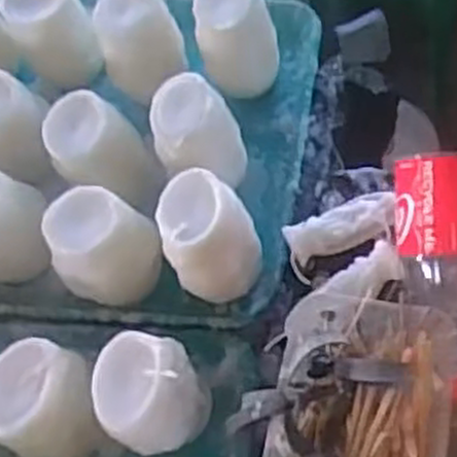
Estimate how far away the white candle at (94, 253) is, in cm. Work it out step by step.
Edge pixels: (43, 238), (159, 238)
Actual span ≈ 9.5 cm
Apparent span = 159 − 43 = 116 px
Focal length ≈ 820 px
Distance = focal length × actual span ÷ apparent span = 820 × 9.5 ÷ 116 = 67.2 cm
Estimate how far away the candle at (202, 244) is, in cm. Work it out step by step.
Edge pixels: (206, 170), (207, 301)
Actual span ≈ 10.7 cm
Apparent span = √((207 − 206)² + (301 − 170)²) = 131 px
Distance = focal length × actual span ÷ apparent span = 820 × 10.7 ÷ 131 = 67.0 cm
